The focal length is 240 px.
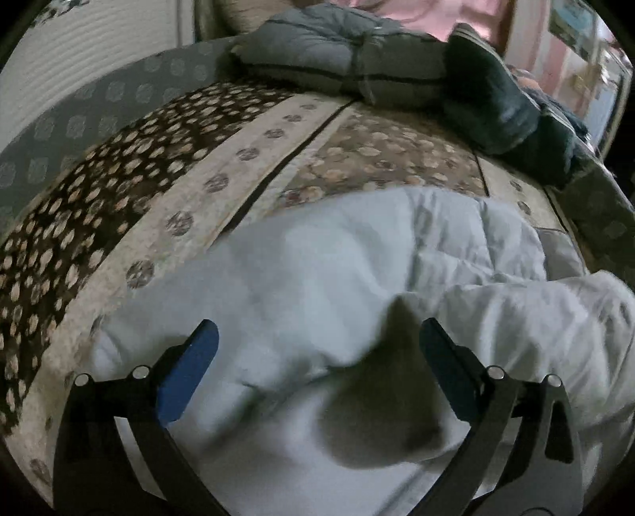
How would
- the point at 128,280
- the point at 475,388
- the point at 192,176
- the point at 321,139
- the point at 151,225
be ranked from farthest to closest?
1. the point at 321,139
2. the point at 192,176
3. the point at 151,225
4. the point at 128,280
5. the point at 475,388

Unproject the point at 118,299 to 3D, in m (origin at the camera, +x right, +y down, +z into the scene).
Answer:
(-0.273, 0.059, 0.249)

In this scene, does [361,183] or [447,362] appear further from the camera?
[361,183]

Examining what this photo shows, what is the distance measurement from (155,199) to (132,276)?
163mm

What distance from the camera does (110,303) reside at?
242 mm

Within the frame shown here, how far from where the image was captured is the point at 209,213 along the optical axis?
351 millimetres

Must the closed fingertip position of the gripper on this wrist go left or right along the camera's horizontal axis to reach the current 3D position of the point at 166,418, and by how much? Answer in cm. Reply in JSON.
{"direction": "left", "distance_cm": 4.7}

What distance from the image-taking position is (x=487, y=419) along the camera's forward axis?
0.136 ft

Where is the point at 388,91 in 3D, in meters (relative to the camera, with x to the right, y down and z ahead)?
(0.220, -0.511, 0.617)

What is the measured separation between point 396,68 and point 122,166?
81.2cm

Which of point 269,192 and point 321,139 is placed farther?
point 321,139

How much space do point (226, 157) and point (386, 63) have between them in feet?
1.92

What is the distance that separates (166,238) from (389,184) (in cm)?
38.1

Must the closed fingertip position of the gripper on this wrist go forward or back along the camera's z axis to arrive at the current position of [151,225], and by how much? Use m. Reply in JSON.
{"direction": "forward", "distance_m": 0.198}

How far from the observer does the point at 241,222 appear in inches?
13.54

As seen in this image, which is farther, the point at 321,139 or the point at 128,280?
the point at 321,139

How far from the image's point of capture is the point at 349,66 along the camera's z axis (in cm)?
60.9

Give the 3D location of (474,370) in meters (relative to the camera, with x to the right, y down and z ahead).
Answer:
(0.053, 0.039, 0.064)

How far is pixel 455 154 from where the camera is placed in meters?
0.53

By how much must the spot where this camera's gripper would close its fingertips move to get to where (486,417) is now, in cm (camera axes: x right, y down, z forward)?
(4.5, 0.8, -8.8)

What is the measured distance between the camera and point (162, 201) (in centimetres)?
36.1

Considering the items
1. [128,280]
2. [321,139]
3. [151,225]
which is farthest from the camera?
[321,139]

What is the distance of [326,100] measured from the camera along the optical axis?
2.196 feet

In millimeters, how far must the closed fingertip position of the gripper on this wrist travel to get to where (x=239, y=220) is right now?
258

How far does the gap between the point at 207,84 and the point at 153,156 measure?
19.15 inches

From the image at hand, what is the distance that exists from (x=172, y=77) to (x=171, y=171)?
1.622 ft

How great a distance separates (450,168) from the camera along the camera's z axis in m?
0.48
